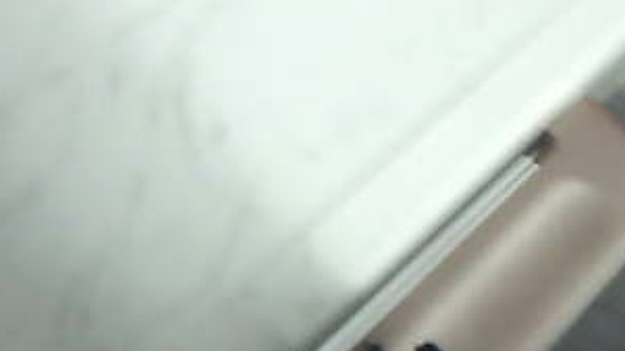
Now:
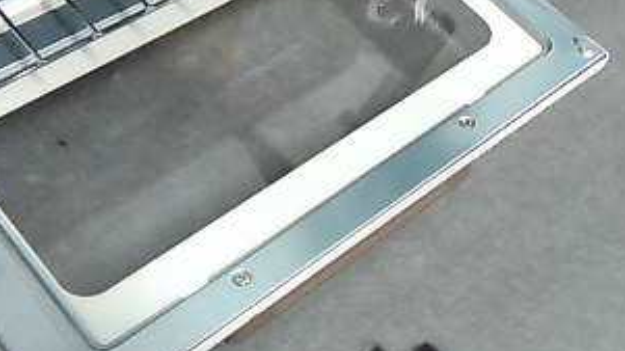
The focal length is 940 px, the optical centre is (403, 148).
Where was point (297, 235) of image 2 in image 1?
out of view
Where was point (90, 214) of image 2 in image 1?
out of view
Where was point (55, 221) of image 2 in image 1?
out of view
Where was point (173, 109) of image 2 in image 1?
out of view
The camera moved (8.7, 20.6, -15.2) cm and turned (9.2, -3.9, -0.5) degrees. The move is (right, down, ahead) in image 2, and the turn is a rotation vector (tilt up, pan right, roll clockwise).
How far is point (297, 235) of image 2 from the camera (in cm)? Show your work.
Match in image 1: out of view, so can't triangulate
Depth ≈ 36.1 cm
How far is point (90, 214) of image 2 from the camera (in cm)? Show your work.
Match in image 1: out of view, so can't triangulate
Depth ≈ 39.6 cm
